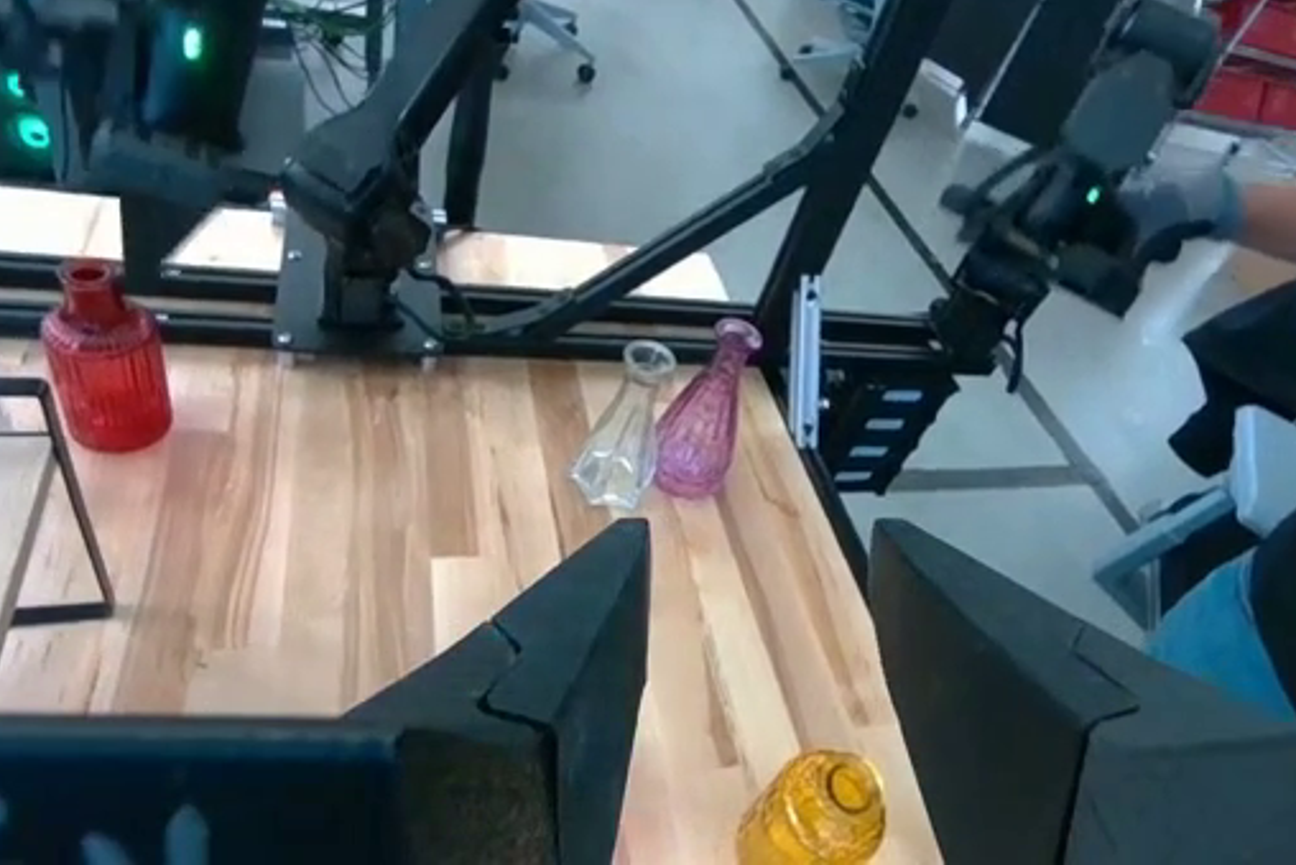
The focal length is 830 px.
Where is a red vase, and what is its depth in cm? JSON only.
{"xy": [98, 330], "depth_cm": 48.6}
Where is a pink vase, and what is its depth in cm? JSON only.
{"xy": [700, 419], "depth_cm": 63.4}
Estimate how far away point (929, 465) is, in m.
2.199
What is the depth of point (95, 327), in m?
0.485
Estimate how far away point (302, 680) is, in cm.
47.4
